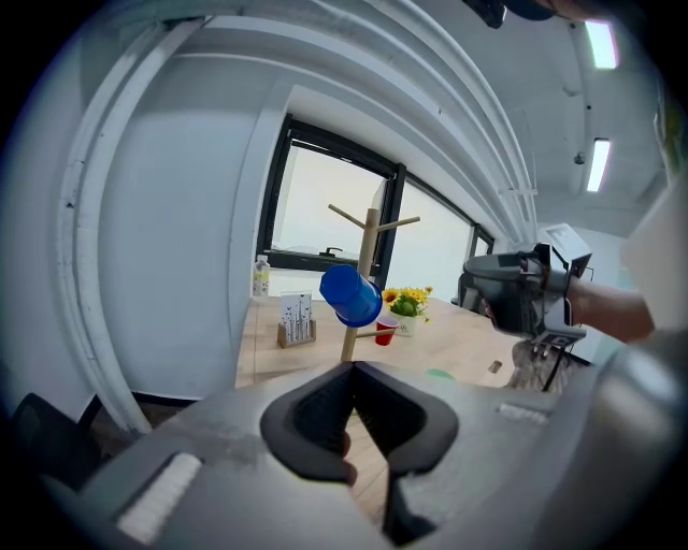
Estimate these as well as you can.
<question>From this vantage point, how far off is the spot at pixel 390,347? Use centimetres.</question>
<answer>Approximately 47.8 cm.</answer>
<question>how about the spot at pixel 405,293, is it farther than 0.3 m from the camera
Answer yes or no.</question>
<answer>yes</answer>
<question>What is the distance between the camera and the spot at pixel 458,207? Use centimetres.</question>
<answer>Around 168.3 cm.</answer>
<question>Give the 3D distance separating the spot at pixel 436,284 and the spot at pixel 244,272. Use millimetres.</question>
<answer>Approximately 1929 mm.</answer>
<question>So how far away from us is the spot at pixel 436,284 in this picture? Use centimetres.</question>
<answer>Approximately 182.0 cm.</answer>
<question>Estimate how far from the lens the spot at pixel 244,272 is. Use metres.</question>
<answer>I'd say 0.610 m.</answer>
